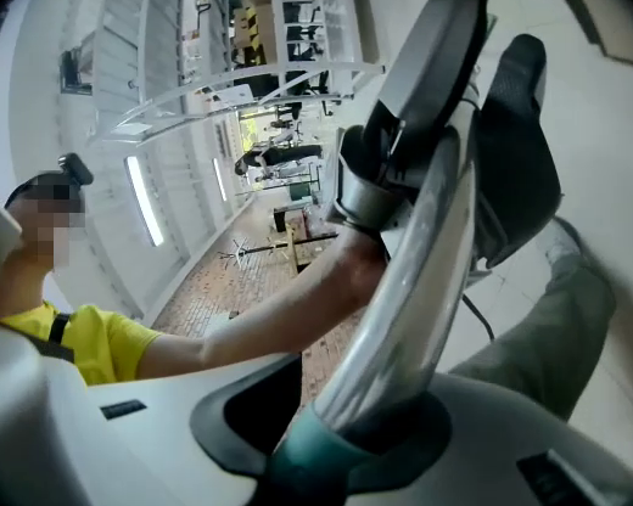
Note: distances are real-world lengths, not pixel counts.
how far away is the spot at pixel <179, 252> from the spot at pixel <211, 265>
No need to be exact. Spell it out. -> One hundred seven centimetres
Give the 3D distance separating the spot at pixel <276, 282> and the spot at pixel <167, 311>. No need to be exact. Spell it out. -> One hundred forty-two centimetres
From where this photo was taken, how far away is the spot at pixel <179, 252>? No need to be exact. Spell it out. -> Three hundred fifteen centimetres
